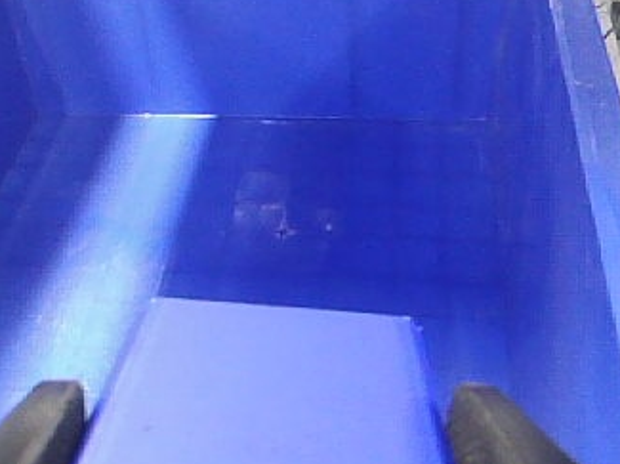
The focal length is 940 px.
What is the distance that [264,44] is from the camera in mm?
614

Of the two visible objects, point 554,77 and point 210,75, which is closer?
point 554,77

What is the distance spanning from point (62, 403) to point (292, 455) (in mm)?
28

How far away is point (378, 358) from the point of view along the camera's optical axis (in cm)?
11.6

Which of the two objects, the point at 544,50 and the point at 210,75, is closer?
the point at 544,50

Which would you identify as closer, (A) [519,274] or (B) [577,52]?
(B) [577,52]

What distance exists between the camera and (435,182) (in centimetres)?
58.3

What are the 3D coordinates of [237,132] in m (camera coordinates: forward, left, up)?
(0.638, 0.049, 0.067)

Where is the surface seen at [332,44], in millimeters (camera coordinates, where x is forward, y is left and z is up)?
(609, -15, 121)

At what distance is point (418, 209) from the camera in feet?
1.854

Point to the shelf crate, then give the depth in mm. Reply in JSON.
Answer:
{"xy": [577, 134], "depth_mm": 332}

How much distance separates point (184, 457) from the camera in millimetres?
98

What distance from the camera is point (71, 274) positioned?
534 mm

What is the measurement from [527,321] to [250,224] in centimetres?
19.7

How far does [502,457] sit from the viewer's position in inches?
3.93

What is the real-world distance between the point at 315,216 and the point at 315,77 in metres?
0.111

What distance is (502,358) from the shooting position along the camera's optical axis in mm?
469

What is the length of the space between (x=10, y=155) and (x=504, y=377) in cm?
35.0
